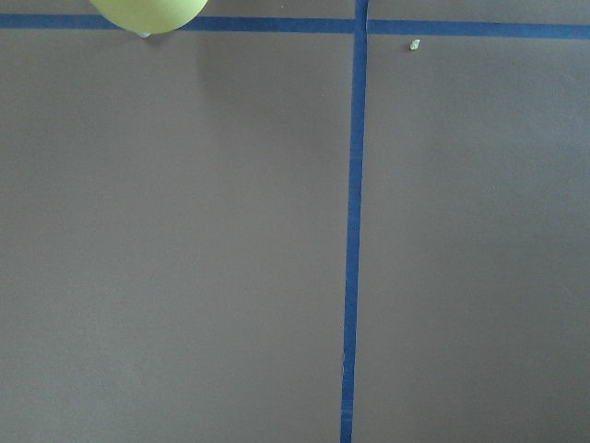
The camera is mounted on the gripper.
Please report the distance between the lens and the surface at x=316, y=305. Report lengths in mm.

338 millimeters.

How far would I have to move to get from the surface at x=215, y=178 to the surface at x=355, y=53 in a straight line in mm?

136 millimeters.

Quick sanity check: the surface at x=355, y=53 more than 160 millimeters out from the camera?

Yes.

